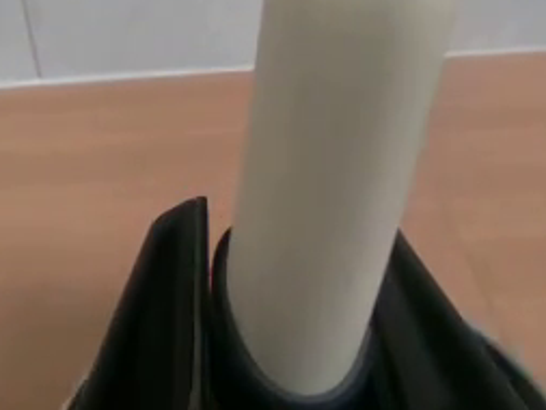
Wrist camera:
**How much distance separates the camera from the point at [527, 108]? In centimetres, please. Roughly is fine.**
The depth is 64 cm.

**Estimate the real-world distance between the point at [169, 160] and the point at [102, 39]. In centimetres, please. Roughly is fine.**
They're about 16 cm apart.

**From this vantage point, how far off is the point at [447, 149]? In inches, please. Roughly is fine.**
It's about 23 in away.

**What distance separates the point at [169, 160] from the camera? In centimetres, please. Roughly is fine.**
The depth is 53 cm.

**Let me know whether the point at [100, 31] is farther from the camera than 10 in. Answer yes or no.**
Yes.

